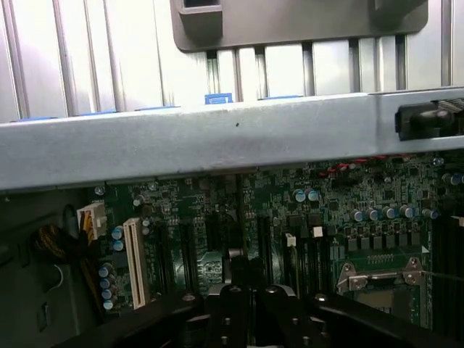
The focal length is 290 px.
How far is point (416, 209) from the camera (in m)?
0.23
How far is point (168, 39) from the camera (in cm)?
23.3
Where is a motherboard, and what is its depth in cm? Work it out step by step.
Position in the image: (344, 228)
Endpoints: (100, 255), (432, 239)
Size in the image = √((432 − 100)² + (255 − 239)²) = 332 px
Physical size ≈ 27.2 cm
Depth = focal length × physical size ÷ size in the image = 290 × 27.2 ÷ 332 = 23.8 cm
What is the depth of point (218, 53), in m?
0.23
